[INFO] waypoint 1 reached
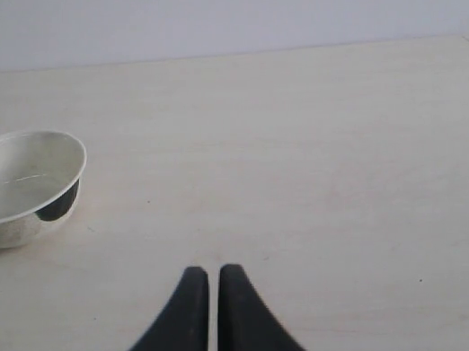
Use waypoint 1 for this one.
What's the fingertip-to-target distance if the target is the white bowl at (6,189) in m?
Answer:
About 0.35 metres
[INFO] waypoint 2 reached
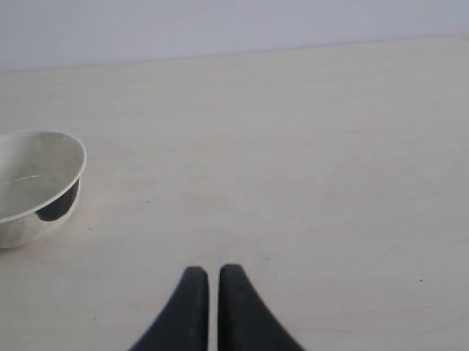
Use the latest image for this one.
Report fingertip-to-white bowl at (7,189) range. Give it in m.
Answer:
About 0.35 metres
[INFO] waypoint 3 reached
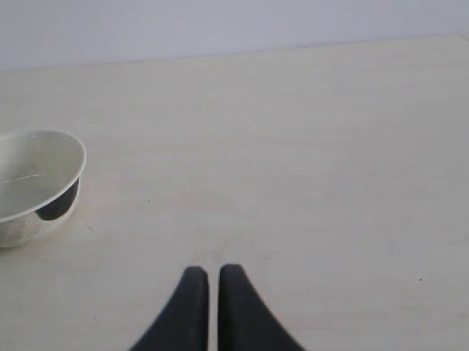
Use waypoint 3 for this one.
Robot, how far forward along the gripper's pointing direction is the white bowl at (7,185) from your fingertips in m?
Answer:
About 0.29 metres
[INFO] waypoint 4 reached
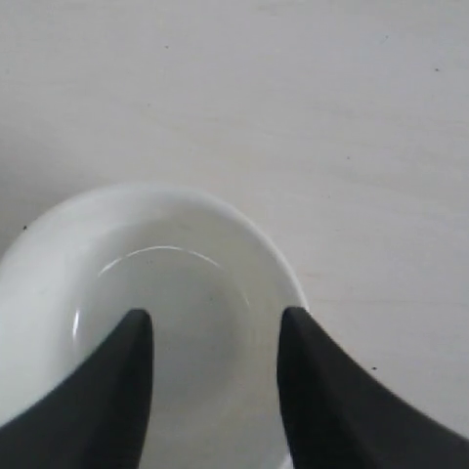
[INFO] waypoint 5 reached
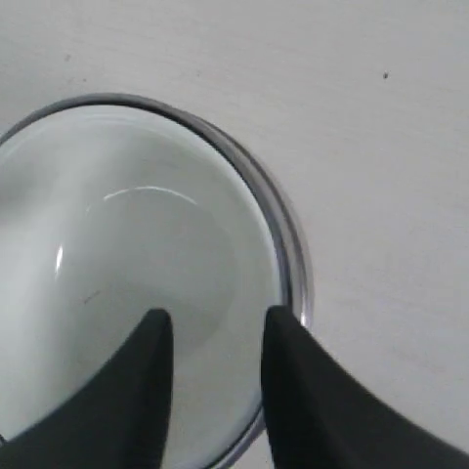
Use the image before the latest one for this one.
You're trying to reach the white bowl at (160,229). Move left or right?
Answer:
Left
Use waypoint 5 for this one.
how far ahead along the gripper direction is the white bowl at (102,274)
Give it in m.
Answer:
About 0.10 metres
